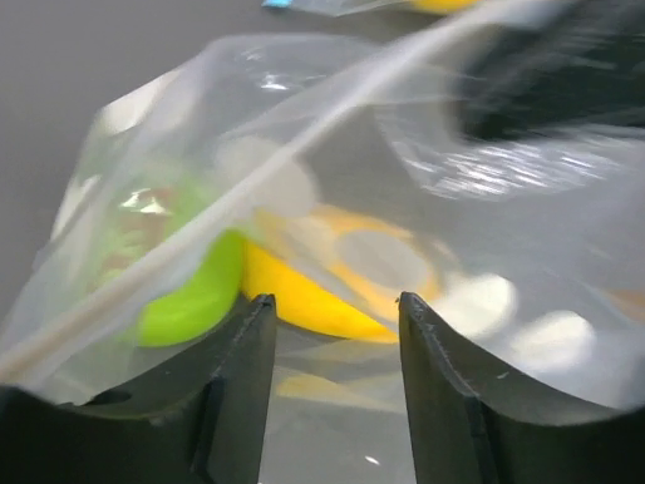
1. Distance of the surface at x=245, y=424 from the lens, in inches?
4.2 inches.
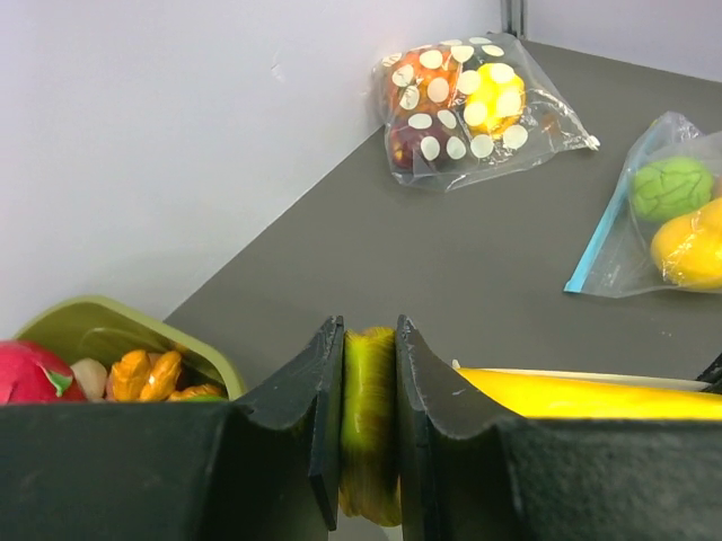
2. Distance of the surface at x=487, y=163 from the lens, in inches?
22.1 inches.
